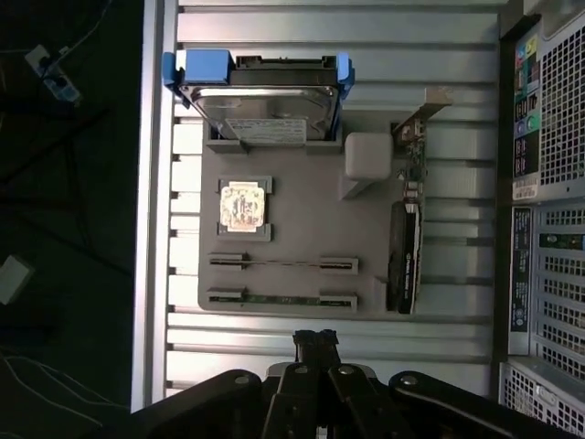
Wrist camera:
Tell me how far into the scene pixel column 444, row 205 sits, measured from the camera. I need it in centimetres.
36.4 cm.
How far off is the dark expansion card from whoever took this picture, in centimetres?
28.7 cm.
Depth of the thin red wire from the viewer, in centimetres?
Thin red wire not visible.
Give a pixel on the square silver processor chip, and its distance along the optical axis in centimetres.
column 242, row 206, 35.4 cm
Camera distance of the holder at pixel column 302, row 219, in centimetres?
36.3 cm.
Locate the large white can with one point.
No large white can in this image.
